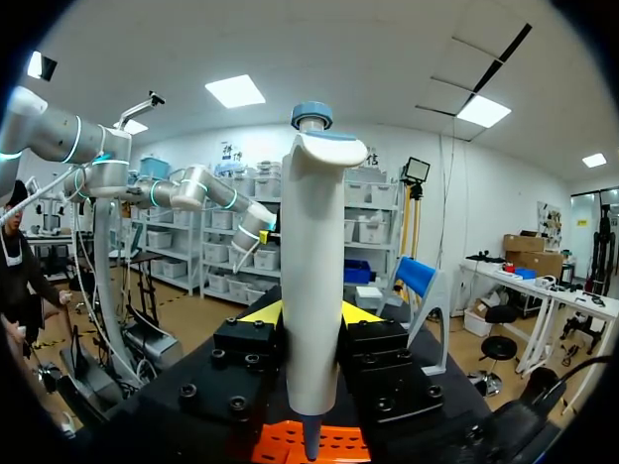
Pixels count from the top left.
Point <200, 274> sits 249.1 centimeters from the camera.
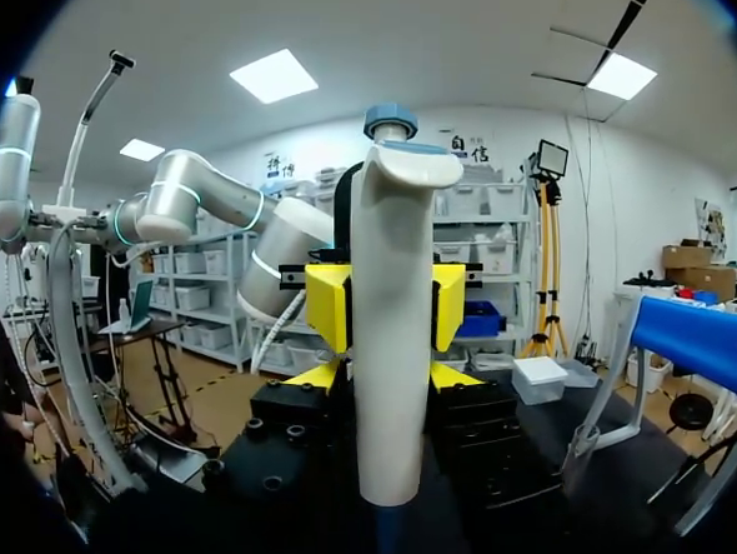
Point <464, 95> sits 194.0 centimeters from the camera.
